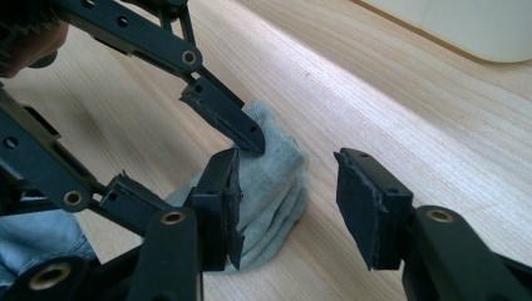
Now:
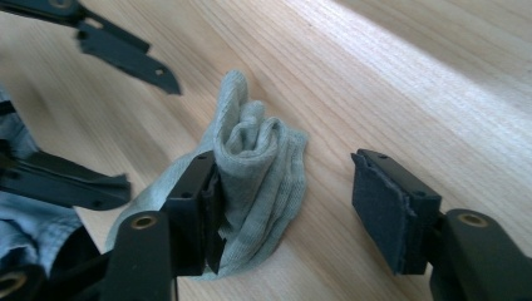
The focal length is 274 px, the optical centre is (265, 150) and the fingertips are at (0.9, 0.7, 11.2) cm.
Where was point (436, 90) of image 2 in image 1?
[402, 125]
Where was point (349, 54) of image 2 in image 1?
[338, 96]
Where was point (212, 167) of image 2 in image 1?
[231, 164]
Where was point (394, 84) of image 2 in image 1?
[372, 120]
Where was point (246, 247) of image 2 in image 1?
[257, 241]
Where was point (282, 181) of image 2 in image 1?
[293, 185]
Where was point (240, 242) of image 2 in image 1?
[252, 235]
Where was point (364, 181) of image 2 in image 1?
[345, 179]
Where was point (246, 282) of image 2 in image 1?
[250, 280]
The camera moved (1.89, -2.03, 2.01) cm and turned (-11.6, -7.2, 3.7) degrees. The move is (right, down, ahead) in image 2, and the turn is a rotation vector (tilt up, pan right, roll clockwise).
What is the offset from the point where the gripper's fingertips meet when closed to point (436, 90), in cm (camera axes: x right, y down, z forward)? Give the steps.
Same point in image 1: (402, 125)
Lens distortion: small
Without the rotation = (402, 125) rotated by (11.6, 7.2, -3.7) degrees = (452, 52)
Disparity in y = 52 - 90 = -38 px
Pixels from centre = 52 - 150 = -98 px
Depth = (focal length * move down - pixels from centre * move ahead) / disparity = (274 * (-2.03) - (-98) * 2.01) / (-38) = (-556.22 - (-196.98)) / (-38) = -359.24 / (-38) = 9.5 cm
Right of the camera = (x - centre x) * depth / focal length = (436 - 265) * 9.5 / 274 = 5.9 cm
Down from the camera = (y - centre y) * depth / focal length = (90 - 150) * 9.5 / 274 = -2.1 cm
From the fingertips = (right, down, depth) - fingertips = (5.9, -2.1, 9.5) - (0.9, 0.7, 11.2) = (5.0, -2.8, -1.7) cm
Would closing now pinch that exact spot? no
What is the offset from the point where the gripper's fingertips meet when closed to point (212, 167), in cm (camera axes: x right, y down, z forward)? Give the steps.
Same point in image 1: (231, 164)
Lens distortion: small
Without the rotation = (231, 164) rotated by (11.6, 7.2, -3.7) degrees = (265, 109)
Disparity in y = 109 - 167 = -58 px
Pixels from centre = 109 - 150 = -41 px
Depth = (focal length * move down - pixels from centre * move ahead) / disparity = (274 * (-2.03) - (-41) * 2.01) / (-58) = (-556.22 - (-82.41)) / (-58) = -473.81 / (-58) = 8.2 cm
Right of the camera = (x - centre x) * depth / focal length = (212 - 265) * 8.2 / 274 = -1.6 cm
Down from the camera = (y - centre y) * depth / focal length = (167 - 150) * 8.2 / 274 = 0.5 cm
From the fingertips = (right, down, depth) - fingertips = (-1.6, 0.5, 8.2) - (0.9, 0.7, 11.2) = (-2.5, -0.2, -3.0) cm
Would closing now pinch that exact spot? maybe
